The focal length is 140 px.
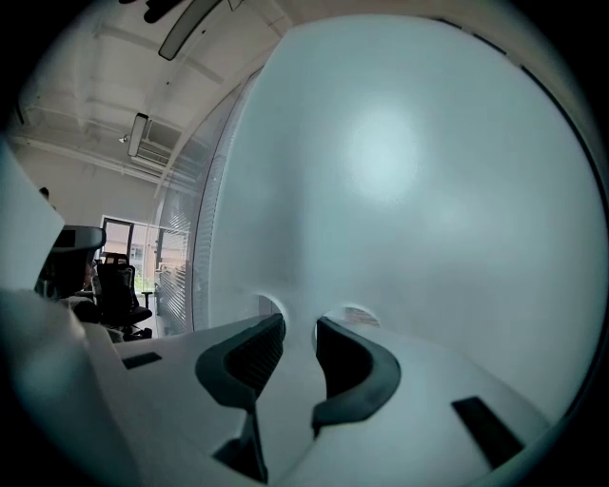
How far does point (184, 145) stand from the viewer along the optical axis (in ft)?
3.900

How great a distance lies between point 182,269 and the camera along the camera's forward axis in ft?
1.729

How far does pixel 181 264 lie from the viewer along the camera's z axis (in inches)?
21.09

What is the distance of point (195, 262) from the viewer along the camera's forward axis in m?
0.477

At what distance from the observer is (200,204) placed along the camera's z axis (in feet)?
1.682

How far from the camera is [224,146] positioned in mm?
512

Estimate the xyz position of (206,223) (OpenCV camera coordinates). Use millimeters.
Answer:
(-357, -76, 470)

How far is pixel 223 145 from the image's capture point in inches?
20.47

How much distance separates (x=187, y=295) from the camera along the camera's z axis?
48.3cm

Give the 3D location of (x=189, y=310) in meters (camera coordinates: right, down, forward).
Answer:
(-0.460, 0.274, 0.466)
